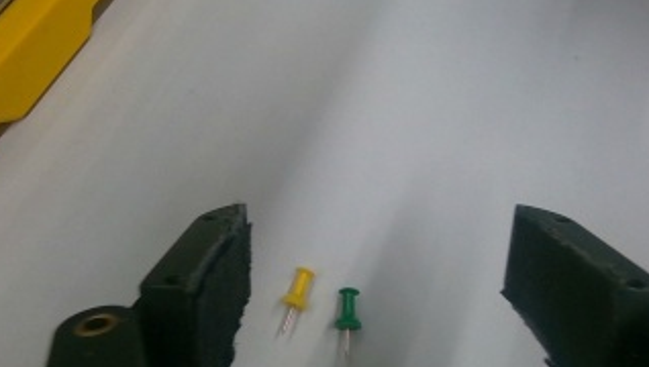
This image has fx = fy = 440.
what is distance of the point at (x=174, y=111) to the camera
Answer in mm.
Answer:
184
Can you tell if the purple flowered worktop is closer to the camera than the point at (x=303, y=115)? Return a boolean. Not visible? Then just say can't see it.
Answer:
can't see it
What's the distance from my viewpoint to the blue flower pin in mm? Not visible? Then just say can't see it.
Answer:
can't see it
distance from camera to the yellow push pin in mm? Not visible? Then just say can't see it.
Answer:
143
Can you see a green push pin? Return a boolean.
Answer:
true
